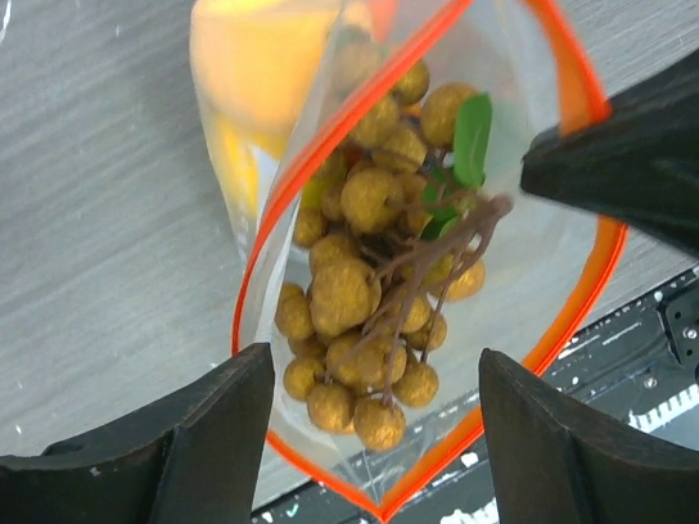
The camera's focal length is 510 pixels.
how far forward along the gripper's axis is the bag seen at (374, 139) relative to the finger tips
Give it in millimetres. about 100 mm
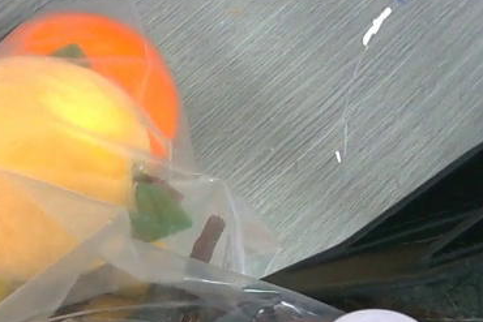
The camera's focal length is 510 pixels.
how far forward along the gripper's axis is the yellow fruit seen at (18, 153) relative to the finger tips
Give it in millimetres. about 40 mm
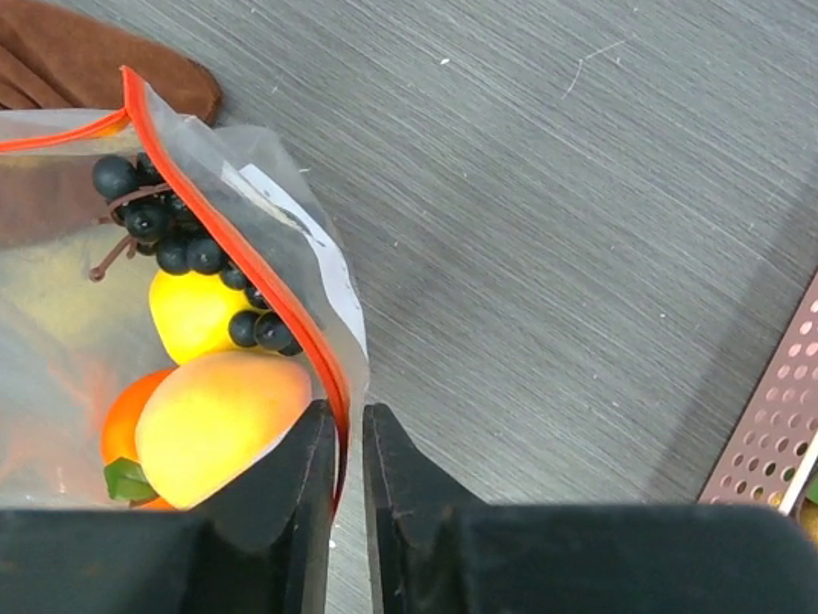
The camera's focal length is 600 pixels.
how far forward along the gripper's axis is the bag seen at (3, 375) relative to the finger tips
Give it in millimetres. about 150 mm
